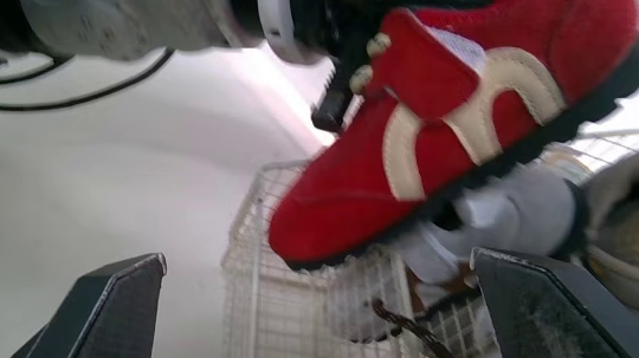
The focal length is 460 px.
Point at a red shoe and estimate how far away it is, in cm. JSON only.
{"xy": [469, 90], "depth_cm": 13.1}
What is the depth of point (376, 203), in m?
0.170
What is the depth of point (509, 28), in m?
0.127
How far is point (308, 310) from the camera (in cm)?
36.2
